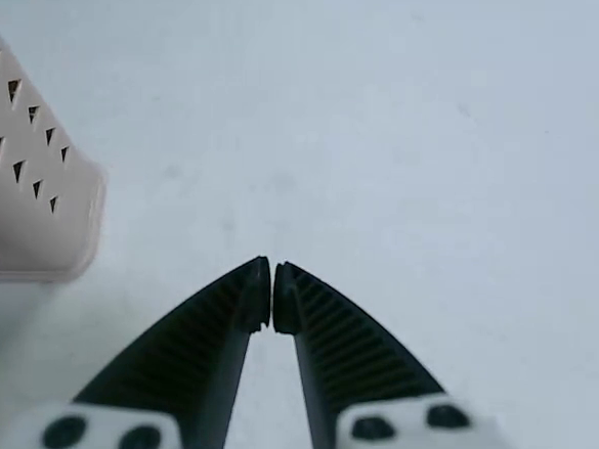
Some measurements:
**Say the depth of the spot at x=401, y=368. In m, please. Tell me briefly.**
Roughly 0.092 m from the viewpoint.

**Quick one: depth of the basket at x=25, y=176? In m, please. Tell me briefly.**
0.184 m, roughly.

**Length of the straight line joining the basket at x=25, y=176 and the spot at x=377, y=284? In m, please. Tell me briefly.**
Somewhere around 0.171 m.

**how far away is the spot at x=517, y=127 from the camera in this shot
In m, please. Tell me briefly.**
Approximately 0.289 m.

